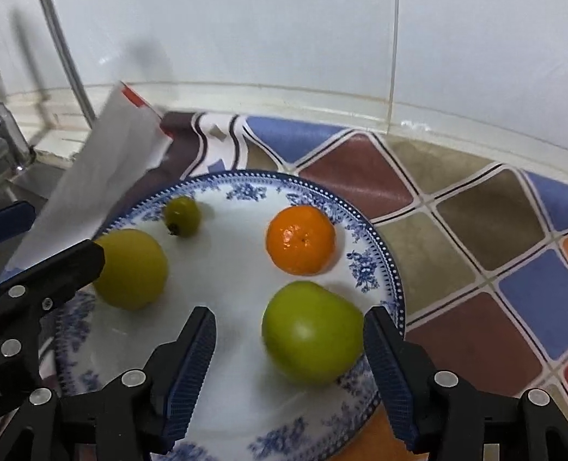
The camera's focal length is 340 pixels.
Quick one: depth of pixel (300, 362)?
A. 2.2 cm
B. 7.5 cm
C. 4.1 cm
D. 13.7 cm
D
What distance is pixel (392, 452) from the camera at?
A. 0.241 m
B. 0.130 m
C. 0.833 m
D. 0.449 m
B
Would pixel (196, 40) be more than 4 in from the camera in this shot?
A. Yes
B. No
A
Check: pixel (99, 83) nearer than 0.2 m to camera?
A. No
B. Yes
A
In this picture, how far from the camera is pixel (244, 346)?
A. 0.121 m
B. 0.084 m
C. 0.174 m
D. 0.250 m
C
